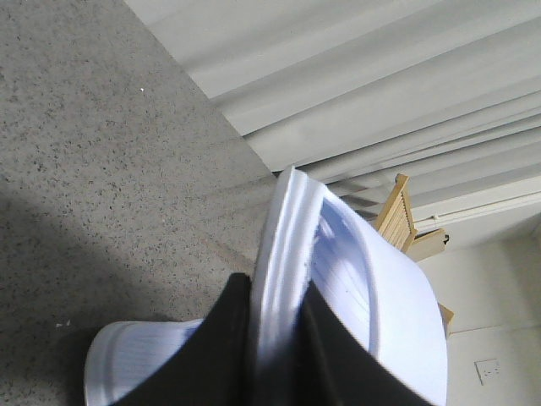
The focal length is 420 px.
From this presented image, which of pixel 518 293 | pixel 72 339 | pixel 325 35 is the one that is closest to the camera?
pixel 72 339

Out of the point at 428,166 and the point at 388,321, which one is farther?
the point at 428,166

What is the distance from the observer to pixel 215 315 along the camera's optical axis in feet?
0.29

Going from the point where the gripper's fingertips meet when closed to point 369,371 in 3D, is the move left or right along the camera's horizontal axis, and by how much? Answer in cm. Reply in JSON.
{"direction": "right", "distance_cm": 1.7}

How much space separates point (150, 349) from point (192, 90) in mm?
410

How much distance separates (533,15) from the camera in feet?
2.04

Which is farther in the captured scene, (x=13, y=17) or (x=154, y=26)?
(x=154, y=26)

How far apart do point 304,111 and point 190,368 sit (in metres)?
0.75

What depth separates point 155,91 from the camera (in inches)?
19.80

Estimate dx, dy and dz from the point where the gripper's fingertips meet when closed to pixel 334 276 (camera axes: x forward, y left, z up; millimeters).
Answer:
(45, -25, -2)

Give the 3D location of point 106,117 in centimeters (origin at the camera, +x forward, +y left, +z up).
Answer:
(39.2, 15.4, 6.5)

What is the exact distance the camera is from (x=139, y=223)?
399mm

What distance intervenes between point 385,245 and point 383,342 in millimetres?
39

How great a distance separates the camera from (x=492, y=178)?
3.836 ft

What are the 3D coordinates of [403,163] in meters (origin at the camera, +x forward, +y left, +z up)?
(1.039, -0.330, 0.056)

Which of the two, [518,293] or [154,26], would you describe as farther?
[518,293]

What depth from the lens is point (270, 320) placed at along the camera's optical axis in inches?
3.56

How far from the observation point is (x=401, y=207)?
106.8cm

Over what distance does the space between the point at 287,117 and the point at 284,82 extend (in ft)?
0.26

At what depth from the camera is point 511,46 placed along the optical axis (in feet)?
2.27

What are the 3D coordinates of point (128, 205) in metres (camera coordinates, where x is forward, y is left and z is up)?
(0.389, 0.133, -0.018)

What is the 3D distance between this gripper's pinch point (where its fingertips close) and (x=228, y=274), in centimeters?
45.5

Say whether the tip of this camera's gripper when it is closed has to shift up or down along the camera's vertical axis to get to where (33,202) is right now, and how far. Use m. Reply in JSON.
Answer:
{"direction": "up", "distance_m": 0.022}

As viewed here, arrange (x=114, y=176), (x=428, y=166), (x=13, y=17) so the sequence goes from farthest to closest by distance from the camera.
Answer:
1. (x=428, y=166)
2. (x=114, y=176)
3. (x=13, y=17)

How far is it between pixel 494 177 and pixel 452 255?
0.80 meters

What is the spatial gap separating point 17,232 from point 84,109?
136 millimetres

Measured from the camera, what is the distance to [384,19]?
1.880 feet
